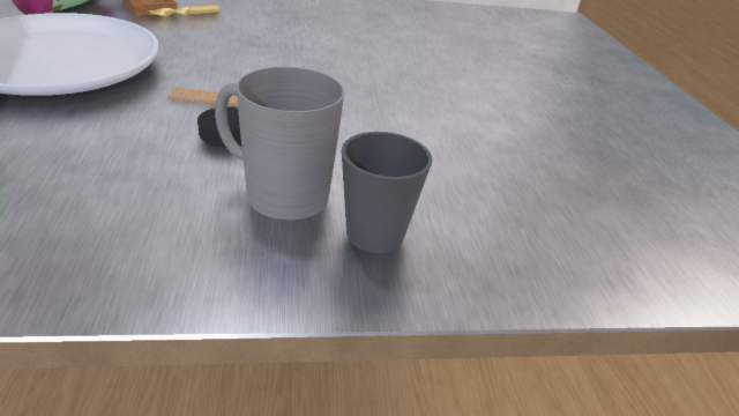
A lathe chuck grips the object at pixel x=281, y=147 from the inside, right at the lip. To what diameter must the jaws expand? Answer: About 8.0 centimeters
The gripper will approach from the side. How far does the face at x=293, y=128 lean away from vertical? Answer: About 2°
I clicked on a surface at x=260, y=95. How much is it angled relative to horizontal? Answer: About 87°
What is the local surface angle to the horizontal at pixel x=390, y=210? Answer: About 82°
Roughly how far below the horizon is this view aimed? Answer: About 36°
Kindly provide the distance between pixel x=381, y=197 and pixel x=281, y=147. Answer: About 8.6 centimeters
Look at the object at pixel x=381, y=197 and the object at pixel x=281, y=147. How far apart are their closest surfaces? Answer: About 1.4 centimeters
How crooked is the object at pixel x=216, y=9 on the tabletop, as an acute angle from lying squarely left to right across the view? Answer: About 32°
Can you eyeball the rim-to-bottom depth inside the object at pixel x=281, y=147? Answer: About 10.0 centimeters
